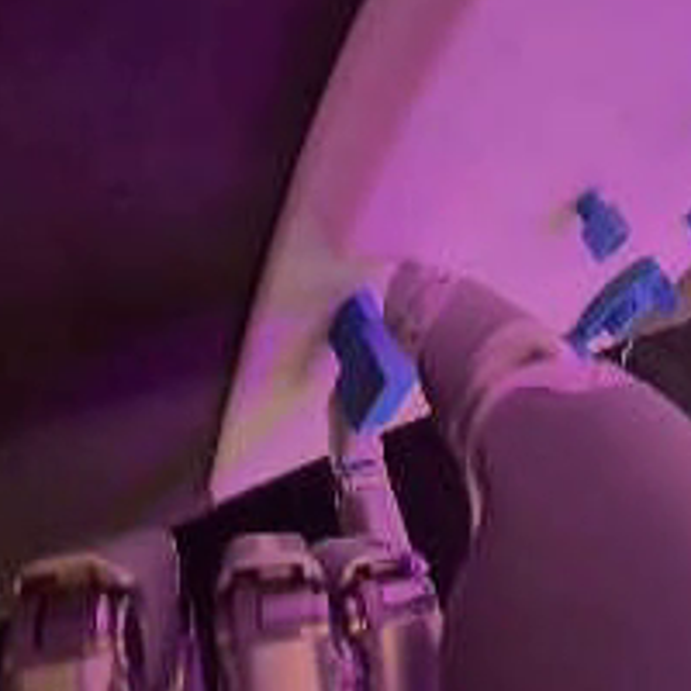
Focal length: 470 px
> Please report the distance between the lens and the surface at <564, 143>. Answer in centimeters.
10.2 centimeters
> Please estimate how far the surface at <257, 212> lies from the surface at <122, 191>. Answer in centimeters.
3.0 centimeters
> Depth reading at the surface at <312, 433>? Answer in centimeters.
19.2 centimeters
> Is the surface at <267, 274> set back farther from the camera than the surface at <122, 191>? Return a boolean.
true
